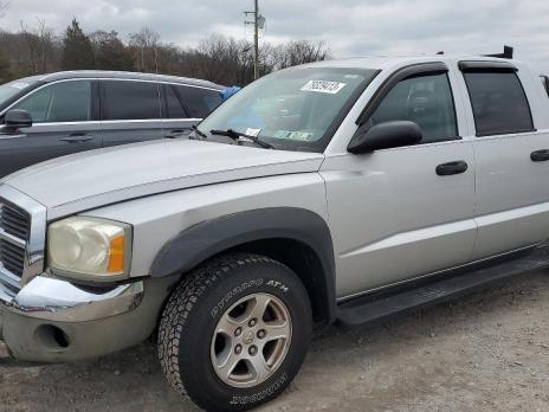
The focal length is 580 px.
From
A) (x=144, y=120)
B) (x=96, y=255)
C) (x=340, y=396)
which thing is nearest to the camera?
(x=96, y=255)

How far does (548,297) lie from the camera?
14.6 feet

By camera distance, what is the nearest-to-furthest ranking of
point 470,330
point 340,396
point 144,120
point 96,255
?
point 96,255 < point 340,396 < point 470,330 < point 144,120

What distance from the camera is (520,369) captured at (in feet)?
10.7

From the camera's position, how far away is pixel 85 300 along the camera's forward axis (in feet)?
7.94

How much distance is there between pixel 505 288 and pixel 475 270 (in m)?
0.96

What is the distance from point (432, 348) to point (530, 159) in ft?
5.03

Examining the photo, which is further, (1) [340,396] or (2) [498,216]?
(2) [498,216]

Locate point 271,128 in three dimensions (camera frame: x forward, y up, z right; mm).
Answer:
(3446, 458, -16)

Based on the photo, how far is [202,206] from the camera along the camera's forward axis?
2.60m

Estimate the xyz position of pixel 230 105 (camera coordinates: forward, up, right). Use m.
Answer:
(4.08, 0.70, -0.31)

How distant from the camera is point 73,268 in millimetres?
2469

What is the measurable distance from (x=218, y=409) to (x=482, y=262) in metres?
2.18

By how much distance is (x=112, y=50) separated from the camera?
61.1 m

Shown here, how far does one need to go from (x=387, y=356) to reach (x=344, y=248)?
0.85 metres

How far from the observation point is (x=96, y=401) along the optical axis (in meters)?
3.03

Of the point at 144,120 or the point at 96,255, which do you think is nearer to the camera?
the point at 96,255

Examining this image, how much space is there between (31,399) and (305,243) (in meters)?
1.67

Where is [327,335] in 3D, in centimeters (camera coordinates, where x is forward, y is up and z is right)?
(381, -87, 35)

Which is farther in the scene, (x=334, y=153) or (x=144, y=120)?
(x=144, y=120)

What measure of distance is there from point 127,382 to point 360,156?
70.5 inches

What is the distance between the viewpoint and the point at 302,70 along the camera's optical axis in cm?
395

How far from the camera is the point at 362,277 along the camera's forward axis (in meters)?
3.25
